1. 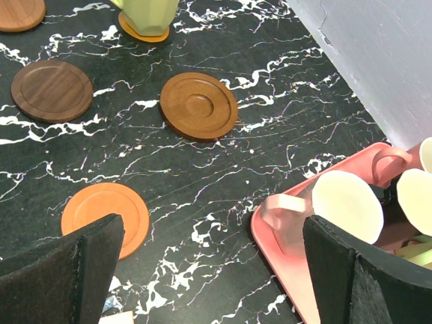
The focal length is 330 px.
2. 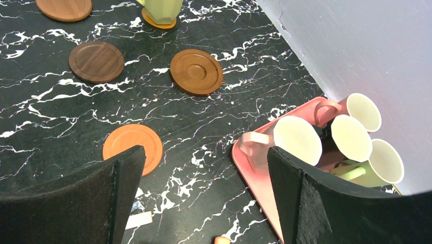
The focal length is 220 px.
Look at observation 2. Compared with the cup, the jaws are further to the left in the image.
